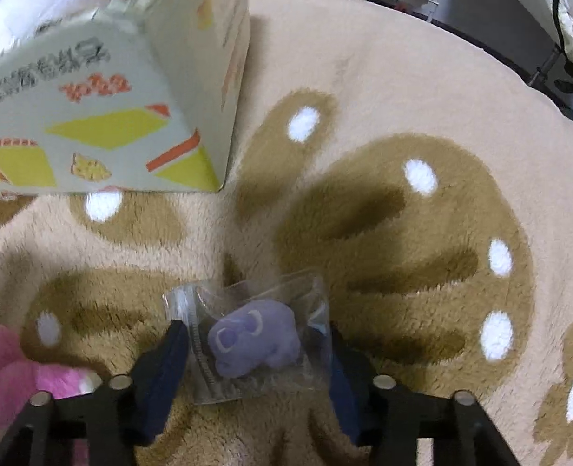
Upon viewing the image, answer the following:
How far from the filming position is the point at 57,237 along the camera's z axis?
13.5cm

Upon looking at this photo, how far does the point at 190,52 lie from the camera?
0.241 ft

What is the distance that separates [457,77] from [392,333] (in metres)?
0.217

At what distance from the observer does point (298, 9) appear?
21.3cm

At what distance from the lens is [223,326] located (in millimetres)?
116

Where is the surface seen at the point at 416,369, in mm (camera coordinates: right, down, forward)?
(65, 63, 117)

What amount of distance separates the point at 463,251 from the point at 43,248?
0.248 metres

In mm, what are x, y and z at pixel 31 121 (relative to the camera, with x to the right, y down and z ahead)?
(-93, -46, 70)

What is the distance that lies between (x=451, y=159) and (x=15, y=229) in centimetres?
29.7

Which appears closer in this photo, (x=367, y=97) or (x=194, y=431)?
(x=194, y=431)

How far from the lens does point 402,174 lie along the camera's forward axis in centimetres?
15.0

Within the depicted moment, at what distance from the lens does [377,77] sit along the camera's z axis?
0.178 metres

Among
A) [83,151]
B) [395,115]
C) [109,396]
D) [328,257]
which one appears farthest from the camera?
[395,115]

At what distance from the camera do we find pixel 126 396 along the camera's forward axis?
6.3 centimetres

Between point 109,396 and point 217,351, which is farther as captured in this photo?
point 217,351

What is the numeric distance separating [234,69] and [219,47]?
0.038m

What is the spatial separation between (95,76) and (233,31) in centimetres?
9.4

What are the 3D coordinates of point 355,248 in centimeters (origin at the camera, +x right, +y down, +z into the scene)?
(3.3, 0.7, 13.6)

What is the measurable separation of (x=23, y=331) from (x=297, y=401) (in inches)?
6.72

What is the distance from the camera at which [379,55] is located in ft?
0.619

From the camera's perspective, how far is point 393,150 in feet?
0.508

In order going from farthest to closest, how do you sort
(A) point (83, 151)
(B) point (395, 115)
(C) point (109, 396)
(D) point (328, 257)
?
(B) point (395, 115) > (D) point (328, 257) > (A) point (83, 151) > (C) point (109, 396)

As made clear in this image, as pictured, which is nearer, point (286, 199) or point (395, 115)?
point (286, 199)
